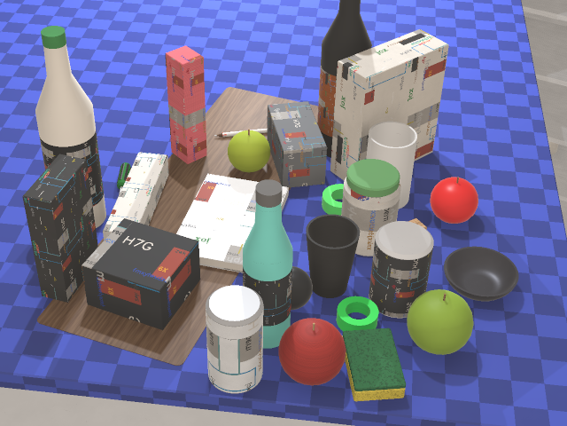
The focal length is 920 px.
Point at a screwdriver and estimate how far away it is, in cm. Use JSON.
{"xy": [123, 175], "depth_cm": 140.6}
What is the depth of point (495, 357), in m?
1.152
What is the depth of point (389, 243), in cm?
114.9
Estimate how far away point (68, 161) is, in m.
1.167
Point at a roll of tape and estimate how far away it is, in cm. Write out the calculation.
Location: (357, 307)
Opposite edges: (337, 313), (377, 313)
Span in pixels = 377 - 337 = 40 px
Physical span ~ 5.3 cm
Distance from the camera = focal length * physical span / span in pixels = 920 * 5.3 / 40 = 121.9 cm
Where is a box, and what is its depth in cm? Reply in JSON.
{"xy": [387, 95], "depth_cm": 134.3}
